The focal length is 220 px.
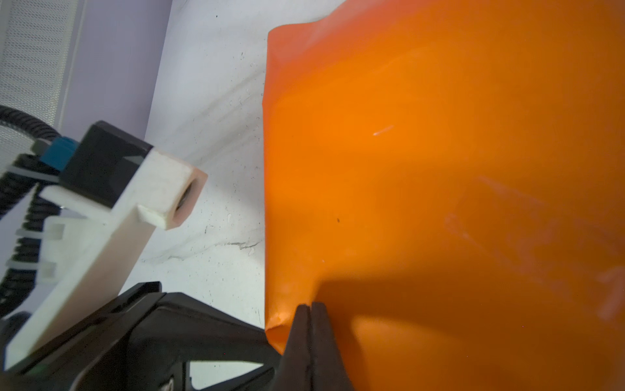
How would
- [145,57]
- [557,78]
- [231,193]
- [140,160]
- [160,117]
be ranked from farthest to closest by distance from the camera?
1. [145,57]
2. [160,117]
3. [231,193]
4. [140,160]
5. [557,78]

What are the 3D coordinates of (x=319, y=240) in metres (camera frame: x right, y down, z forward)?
(0.005, 0.023, 0.107)

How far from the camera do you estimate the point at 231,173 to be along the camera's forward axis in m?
0.276

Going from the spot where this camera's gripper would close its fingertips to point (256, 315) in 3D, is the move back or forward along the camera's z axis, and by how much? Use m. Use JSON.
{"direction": "forward", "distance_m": 0.131}

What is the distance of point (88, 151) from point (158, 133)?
40.2 cm

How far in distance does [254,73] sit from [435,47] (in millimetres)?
234

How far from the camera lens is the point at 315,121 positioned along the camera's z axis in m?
0.112

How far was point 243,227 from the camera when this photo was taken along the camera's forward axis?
0.252 metres

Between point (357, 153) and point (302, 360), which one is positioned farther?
point (357, 153)

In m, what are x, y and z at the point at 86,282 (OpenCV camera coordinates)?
(-0.090, 0.035, 0.089)

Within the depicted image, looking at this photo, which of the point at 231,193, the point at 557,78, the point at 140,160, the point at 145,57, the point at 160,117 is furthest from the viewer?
the point at 145,57

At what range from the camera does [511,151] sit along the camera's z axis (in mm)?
68

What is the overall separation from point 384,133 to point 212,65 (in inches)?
13.24

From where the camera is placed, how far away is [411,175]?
0.276ft

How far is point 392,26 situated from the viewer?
0.098 metres

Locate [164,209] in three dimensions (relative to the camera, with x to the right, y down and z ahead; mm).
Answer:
(-64, 8, 97)

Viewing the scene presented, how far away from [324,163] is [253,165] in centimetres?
16.4

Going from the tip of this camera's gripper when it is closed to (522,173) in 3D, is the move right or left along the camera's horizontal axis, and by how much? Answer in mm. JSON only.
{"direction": "right", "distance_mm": 65}

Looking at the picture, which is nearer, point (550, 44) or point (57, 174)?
point (550, 44)

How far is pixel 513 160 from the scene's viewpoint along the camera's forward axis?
68 mm

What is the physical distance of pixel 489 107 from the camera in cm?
7.3

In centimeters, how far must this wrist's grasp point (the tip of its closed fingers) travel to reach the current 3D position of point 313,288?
1.5

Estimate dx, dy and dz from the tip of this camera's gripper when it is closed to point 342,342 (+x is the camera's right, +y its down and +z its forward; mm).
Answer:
(14, 13, 3)

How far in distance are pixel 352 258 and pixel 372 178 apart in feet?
0.113

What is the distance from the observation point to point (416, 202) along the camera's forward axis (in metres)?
0.083

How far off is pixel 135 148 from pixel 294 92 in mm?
82

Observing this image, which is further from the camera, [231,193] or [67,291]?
[231,193]
